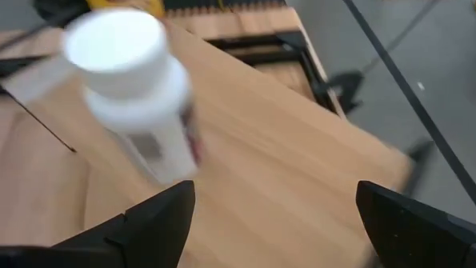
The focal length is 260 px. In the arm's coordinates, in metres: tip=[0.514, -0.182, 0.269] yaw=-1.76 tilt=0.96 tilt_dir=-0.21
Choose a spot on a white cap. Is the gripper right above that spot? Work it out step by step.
White cap: pixel (114, 45)
Going straight down, the gripper lands at: (262, 252)
Gap right in the picture ≈ -0.082 m
Gap up in the picture ≈ 0.072 m
Picture right, in the arm's axes = (cos(yaw), sin(yaw)) = (cos(-1.76), sin(-1.76)) = (-0.188, -0.982)
Picture up, in the arm's axes = (-sin(yaw), cos(yaw)) = (0.982, -0.188)
Move = gap right × picture right + gap up × picture up = -0.082 × (-0.188, -0.982) + 0.072 × (0.982, -0.188) = (0.086, 0.067) m
New position = tip + move = (0.514, -0.182) + (0.086, 0.067) = (0.600, -0.115) m
Distance to move = √(0.086² + 0.067²) = 0.109 m
Lined up (within 0.02 m)? 0.109 ≥ 0.02, so no
